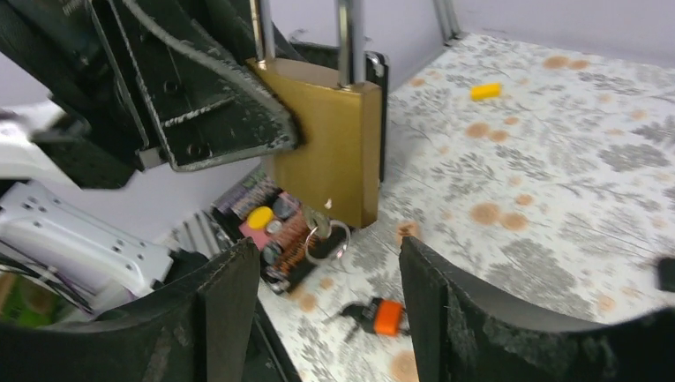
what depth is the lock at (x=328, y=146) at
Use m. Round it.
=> The lock at (x=328, y=146) is at a depth of 0.13 meters.
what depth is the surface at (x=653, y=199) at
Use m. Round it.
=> The surface at (x=653, y=199) is at a depth of 0.46 meters.
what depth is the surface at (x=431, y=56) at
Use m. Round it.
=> The surface at (x=431, y=56) is at a depth of 0.90 meters.
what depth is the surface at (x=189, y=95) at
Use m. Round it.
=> The surface at (x=189, y=95) is at a depth of 0.17 meters.
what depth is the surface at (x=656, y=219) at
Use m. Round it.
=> The surface at (x=656, y=219) is at a depth of 0.44 meters.
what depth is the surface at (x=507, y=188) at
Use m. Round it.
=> The surface at (x=507, y=188) is at a depth of 0.55 meters.
